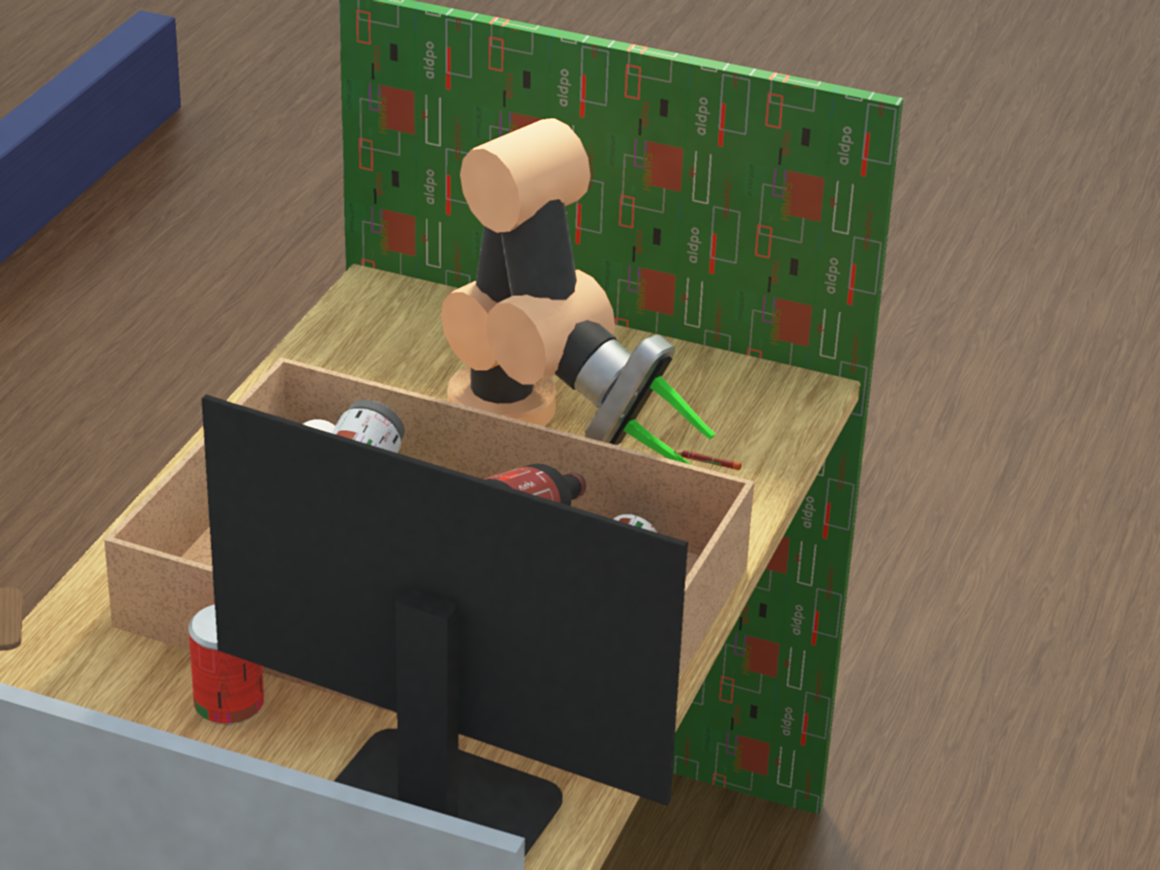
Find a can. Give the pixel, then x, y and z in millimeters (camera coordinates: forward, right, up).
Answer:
(221, 676), at (2645, -371, -250)

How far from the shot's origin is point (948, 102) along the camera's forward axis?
5.558 meters

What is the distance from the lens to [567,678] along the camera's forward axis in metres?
2.407

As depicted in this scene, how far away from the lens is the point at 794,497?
3.056 m

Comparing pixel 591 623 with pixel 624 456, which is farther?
pixel 624 456

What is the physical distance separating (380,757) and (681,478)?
19.80 inches

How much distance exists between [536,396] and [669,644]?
2.856 ft

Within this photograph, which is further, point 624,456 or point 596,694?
point 624,456

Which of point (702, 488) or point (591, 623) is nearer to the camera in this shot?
point (591, 623)

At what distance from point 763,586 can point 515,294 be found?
0.723 metres

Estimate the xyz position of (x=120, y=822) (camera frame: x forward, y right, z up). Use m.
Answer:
(2.401, -0.432, -0.364)

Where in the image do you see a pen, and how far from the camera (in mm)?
(710, 459), 2925 mm

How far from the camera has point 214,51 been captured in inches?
222.58

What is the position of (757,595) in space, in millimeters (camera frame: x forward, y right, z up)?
(3517, 244, -221)

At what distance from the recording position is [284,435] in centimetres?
240.7

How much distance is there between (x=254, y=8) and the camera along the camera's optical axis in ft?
19.169

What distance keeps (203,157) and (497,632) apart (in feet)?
9.901

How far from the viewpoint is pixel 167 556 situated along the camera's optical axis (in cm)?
272.7

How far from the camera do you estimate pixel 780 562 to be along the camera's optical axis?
347.1cm
